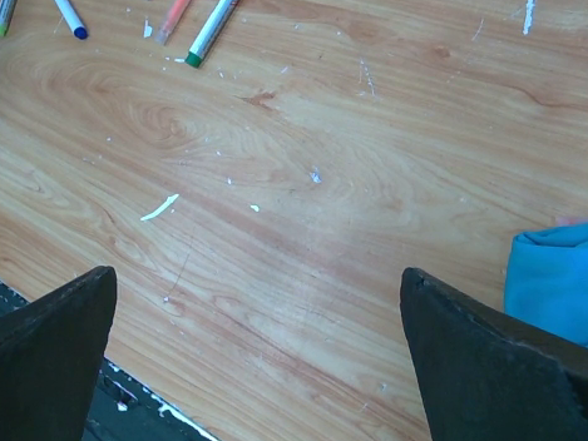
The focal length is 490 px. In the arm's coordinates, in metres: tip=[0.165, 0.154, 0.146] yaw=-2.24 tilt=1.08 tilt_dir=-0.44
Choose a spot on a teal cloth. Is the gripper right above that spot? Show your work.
Teal cloth: at (586, 282)
Where the gripper would land: (345, 285)
Error right in the image ≈ 0.110 m
Error up in the image ≈ -0.001 m
Image right, in the arm's axes = (cos(yaw), sin(yaw)) = (cos(-2.24), sin(-2.24)) = (-0.620, -0.784)
Image up, in the arm's axes = (-sin(yaw), cos(yaw)) = (0.784, -0.620)
Move = error right × image right + error up × image up = 0.110 × (-0.620, -0.784) + (-0.001) × (0.784, -0.620) = (-0.069, -0.086) m
New position = tip + move = (0.165, 0.154) + (-0.069, -0.086) = (0.096, 0.068) m
Length of the move = √((-0.069)² + (-0.086)²) = 0.110 m
Lined up (within 0.02 m)? 0.110 ≥ 0.02, so no
